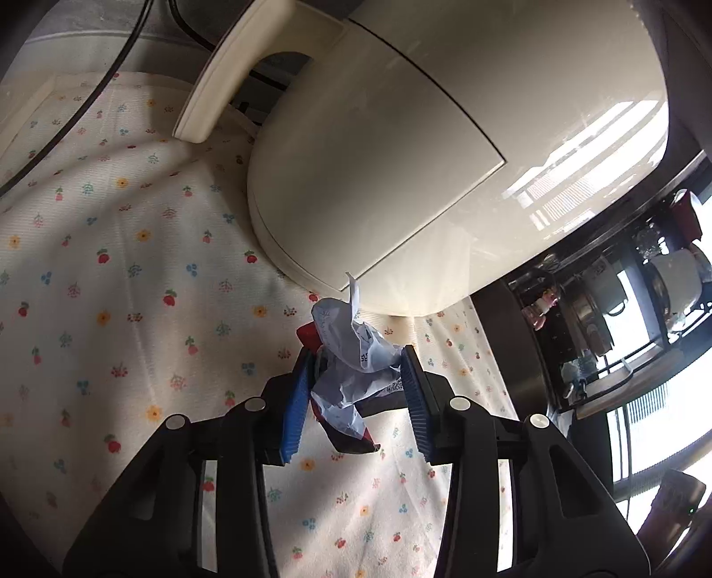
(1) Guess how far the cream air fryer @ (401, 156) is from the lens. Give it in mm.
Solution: 95 mm
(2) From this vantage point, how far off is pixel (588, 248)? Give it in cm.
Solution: 49.8 cm
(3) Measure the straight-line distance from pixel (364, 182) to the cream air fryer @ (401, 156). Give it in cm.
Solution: 2.0 cm
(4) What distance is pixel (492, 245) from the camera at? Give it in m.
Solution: 0.138 m
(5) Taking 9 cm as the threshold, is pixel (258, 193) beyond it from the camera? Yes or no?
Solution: yes
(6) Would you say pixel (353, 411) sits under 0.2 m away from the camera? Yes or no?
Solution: yes
